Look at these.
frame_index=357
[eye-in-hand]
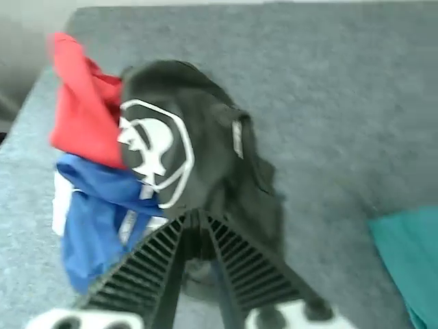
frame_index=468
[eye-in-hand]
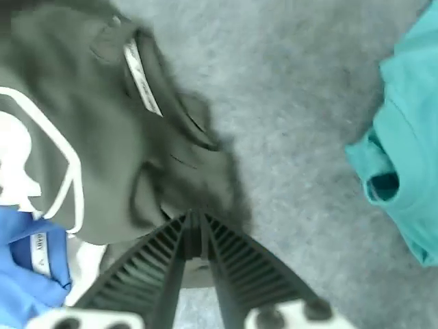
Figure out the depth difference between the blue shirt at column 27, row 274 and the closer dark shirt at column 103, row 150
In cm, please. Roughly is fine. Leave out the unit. 4
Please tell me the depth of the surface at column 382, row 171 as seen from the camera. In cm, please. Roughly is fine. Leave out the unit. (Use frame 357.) 33
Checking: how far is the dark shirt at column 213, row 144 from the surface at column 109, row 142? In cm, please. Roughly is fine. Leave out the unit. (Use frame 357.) 11
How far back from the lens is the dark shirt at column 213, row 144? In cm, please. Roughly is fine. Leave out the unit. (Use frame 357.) 31
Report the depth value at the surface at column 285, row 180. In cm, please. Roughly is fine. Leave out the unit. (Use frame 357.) 35
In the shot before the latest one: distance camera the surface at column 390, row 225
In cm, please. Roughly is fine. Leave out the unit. 31
